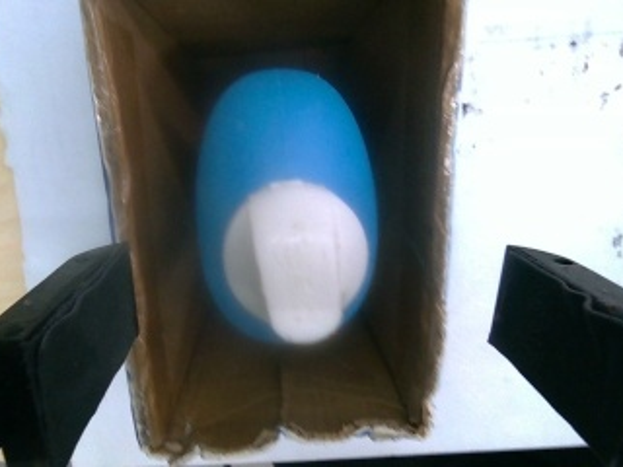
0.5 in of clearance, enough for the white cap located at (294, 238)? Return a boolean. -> false
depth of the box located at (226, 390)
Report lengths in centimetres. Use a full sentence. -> The box located at (226, 390) is at a depth of 16 cm.
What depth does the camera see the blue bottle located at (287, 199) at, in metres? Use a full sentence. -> In this image, the depth of the blue bottle located at (287, 199) is roughly 0.09 m.
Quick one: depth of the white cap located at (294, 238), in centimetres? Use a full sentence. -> Measured from the camera, the white cap located at (294, 238) is 9 cm away.
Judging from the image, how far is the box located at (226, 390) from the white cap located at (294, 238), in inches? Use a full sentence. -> The direct distance between the box located at (226, 390) and the white cap located at (294, 238) works out to 4 in.
